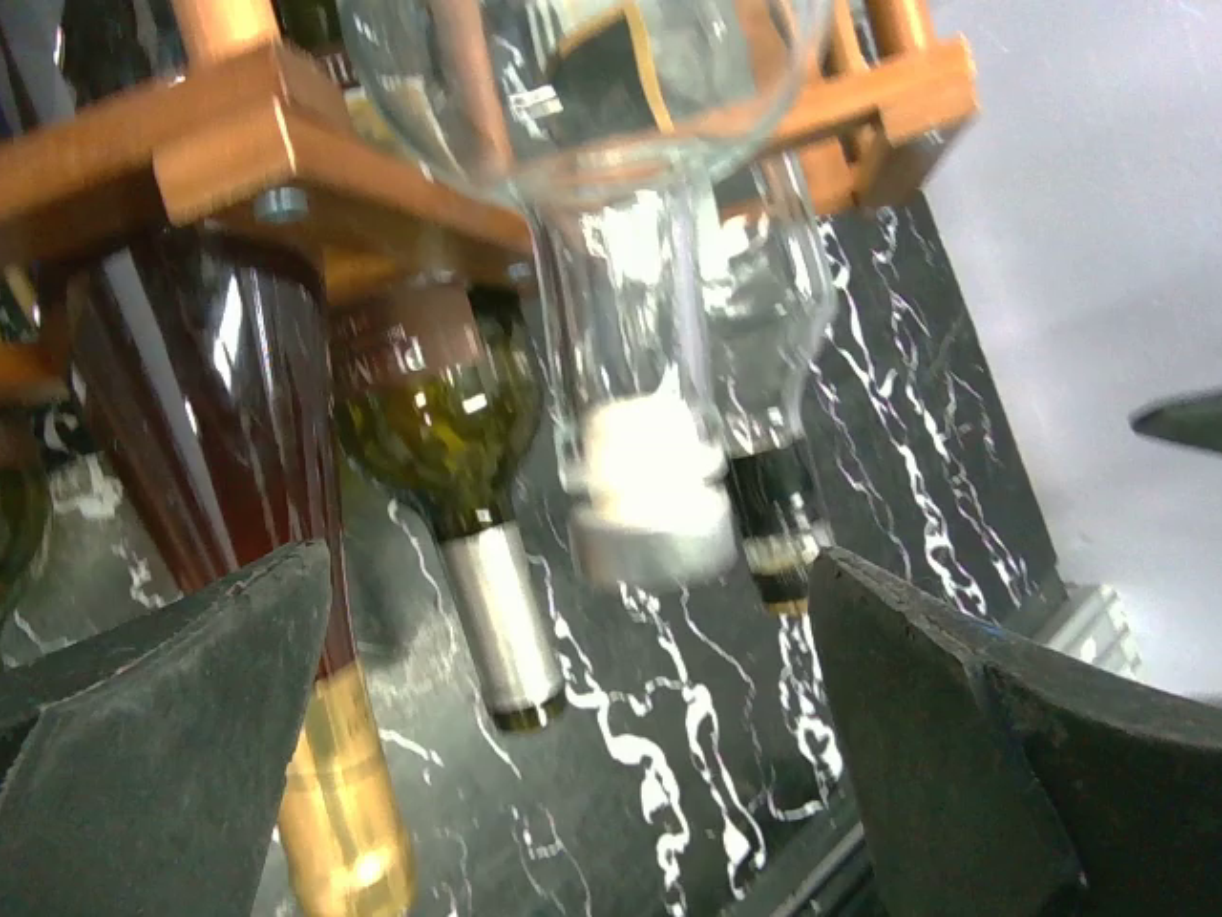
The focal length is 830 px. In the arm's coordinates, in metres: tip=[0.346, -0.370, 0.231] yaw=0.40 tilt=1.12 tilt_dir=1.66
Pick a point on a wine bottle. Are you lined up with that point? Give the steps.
Wine bottle: at (440, 396)
Where the gripper would land if lowered vertically: (293, 579)
Offset right in the image ≈ 0.017 m
Offset up in the image ≈ 0.056 m
Image right, in the arm's axes = (cos(yaw), sin(yaw)) = (cos(0.40), sin(0.40)) = (0.921, 0.389)
Image up, in the arm's axes = (-sin(yaw), cos(yaw)) = (-0.389, 0.921)
Move = offset right * image right + offset up * image up = 0.017 * (0.921, 0.389) + 0.056 * (-0.389, 0.921) = (-0.006, 0.058) m
Target = tip + move = (0.346, -0.370) + (-0.006, 0.058) = (0.340, -0.312) m
Distance to move = sqrt((-0.006)^2 + 0.058^2) = 0.058 m
Lined up (within 0.02 m)? 0.058 >= 0.02, so no
